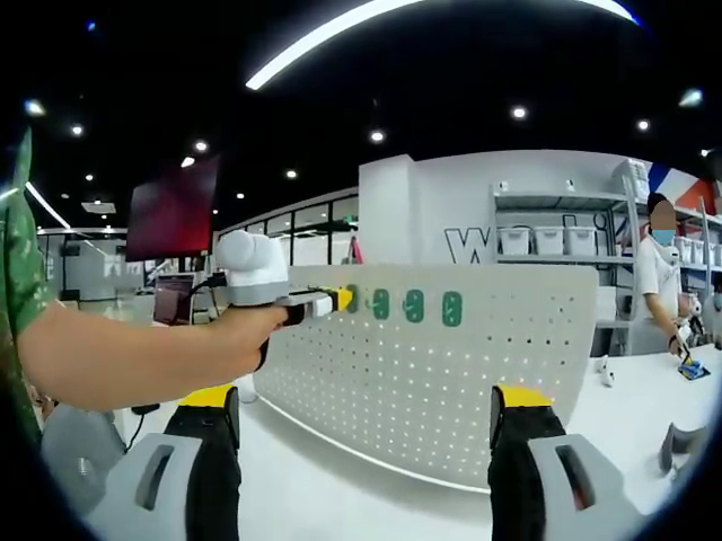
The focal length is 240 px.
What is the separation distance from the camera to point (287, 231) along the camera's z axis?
491.9 centimetres

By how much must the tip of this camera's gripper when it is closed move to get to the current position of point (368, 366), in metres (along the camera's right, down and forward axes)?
(-0.005, 0.084, 0.232)

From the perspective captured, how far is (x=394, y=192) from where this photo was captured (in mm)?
2707

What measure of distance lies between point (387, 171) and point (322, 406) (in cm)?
284.1

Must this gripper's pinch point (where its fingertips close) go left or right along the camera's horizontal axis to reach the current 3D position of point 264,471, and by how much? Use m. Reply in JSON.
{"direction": "left", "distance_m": 0.194}

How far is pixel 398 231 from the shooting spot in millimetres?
2685

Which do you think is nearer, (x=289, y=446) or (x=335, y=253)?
(x=289, y=446)

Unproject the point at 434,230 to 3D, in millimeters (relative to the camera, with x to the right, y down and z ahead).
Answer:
(832, -578, 2706)

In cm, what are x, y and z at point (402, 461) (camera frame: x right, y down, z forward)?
(6.6, 32.1, 32.5)

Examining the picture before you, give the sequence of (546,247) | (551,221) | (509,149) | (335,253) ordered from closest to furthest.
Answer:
(546,247) < (551,221) < (509,149) < (335,253)

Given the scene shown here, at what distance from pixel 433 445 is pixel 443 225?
2.641 meters

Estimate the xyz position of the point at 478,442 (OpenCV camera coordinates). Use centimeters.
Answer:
(16.4, 23.5, 25.5)

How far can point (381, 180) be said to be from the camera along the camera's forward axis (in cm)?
279.3

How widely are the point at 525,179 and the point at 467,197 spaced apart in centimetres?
75.4

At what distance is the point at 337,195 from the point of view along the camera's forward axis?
4.076 metres

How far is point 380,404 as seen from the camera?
1.142 ft

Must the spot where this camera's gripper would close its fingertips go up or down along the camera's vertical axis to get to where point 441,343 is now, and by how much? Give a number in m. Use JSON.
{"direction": "down", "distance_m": 0.028}

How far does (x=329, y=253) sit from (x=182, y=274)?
3.486 m

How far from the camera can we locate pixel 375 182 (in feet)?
9.361

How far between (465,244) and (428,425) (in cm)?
251.9

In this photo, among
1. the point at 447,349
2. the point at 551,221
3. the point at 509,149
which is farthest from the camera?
the point at 509,149

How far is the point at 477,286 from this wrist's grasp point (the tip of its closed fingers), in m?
0.192

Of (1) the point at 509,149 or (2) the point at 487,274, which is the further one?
(1) the point at 509,149

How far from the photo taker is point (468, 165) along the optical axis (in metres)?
2.432

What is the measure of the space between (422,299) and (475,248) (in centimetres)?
246.3

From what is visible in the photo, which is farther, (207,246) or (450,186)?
(450,186)

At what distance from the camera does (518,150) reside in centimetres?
207.3
